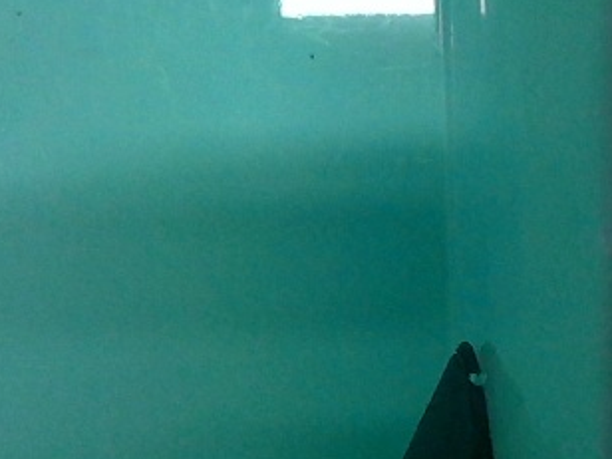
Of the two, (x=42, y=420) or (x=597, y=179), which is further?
(x=42, y=420)

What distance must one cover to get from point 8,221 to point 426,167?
7.8 centimetres

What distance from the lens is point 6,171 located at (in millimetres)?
154

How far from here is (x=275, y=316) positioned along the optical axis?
152 mm

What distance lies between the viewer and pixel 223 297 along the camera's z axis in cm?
15.2

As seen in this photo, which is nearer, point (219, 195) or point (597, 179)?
point (597, 179)

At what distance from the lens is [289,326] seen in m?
0.151

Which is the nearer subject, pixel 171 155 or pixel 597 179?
pixel 597 179

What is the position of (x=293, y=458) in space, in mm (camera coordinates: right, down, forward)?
(-2, 43, 154)

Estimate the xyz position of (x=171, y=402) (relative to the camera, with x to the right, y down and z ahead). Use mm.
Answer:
(-25, 33, 156)

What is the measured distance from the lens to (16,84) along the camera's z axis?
151 mm

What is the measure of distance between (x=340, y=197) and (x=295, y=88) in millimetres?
21

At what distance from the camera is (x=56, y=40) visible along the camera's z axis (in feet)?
0.486

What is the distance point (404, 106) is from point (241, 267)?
0.042 meters

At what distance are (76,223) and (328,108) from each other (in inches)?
2.02

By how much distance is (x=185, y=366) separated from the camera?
0.509 feet

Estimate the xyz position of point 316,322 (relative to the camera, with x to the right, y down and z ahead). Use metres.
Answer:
(0.002, 0.017, 0.150)

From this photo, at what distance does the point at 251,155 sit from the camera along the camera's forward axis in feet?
0.481

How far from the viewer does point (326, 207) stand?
0.480 feet

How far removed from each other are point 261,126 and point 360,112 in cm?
1.8

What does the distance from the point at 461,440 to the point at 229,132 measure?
3.25 inches
